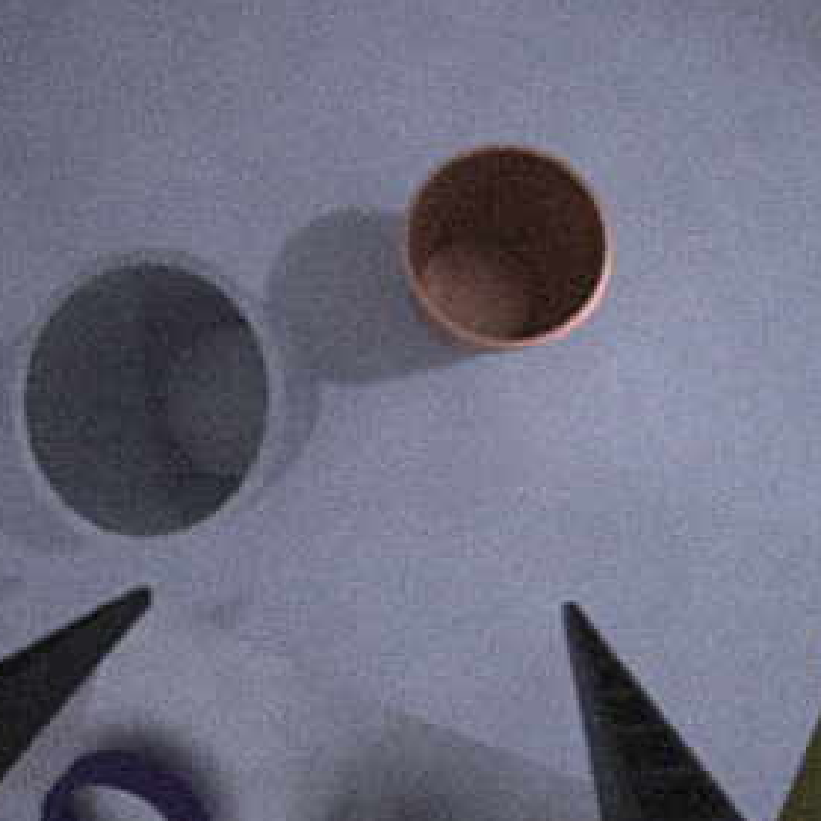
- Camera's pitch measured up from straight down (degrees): 1
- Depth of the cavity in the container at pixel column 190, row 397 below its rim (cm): 11
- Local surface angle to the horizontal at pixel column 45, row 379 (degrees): 90
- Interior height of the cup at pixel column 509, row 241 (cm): 10
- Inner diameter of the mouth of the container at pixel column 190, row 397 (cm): 8
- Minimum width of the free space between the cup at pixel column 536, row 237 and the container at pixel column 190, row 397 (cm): 4
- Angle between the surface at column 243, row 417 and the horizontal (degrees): 0
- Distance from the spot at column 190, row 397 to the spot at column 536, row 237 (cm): 16
